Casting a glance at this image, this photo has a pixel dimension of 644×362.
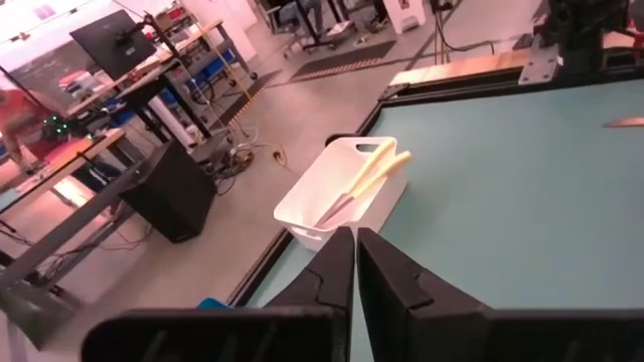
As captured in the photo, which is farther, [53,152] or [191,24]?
[191,24]

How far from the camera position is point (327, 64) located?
13.406 feet

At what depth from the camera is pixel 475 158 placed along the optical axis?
511mm

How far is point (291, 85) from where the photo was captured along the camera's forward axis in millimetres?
4101

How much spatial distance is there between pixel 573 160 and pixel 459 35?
3001mm

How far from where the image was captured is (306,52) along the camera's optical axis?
4.933 m

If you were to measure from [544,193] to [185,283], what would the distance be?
217.2cm

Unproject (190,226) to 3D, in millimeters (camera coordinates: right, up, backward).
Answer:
(-1000, -318, -2421)

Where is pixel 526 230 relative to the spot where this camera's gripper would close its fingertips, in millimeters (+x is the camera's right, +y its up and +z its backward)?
(230, -37, -276)

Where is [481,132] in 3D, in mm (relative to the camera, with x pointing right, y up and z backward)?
(265, 88, -548)

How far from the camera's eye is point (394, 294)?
6.5 centimetres

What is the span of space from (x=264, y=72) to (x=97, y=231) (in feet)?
11.260

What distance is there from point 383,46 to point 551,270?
12.155 ft

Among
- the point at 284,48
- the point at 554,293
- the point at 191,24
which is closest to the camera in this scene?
the point at 554,293

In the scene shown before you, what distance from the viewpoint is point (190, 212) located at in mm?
2463

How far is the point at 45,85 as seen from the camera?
3719 millimetres

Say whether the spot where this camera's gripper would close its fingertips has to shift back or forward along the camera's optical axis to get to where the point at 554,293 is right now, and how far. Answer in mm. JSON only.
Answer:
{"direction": "forward", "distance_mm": 214}

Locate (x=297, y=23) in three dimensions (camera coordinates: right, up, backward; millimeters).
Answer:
(-402, 2339, -4725)

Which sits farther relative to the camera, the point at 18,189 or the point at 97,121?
the point at 97,121

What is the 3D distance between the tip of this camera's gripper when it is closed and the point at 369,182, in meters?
0.390

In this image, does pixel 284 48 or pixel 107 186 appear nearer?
pixel 107 186

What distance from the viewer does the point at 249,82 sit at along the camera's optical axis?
495.1 cm

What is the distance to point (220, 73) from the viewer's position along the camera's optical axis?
175.99 inches

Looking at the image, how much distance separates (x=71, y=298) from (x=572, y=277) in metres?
3.402

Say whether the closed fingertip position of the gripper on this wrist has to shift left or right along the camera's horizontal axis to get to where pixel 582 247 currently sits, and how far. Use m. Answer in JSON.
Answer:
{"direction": "right", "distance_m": 0.263}

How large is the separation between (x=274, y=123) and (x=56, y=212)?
2.207 meters

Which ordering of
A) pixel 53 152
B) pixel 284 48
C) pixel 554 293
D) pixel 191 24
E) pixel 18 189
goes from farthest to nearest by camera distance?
pixel 284 48 > pixel 191 24 > pixel 53 152 > pixel 18 189 > pixel 554 293
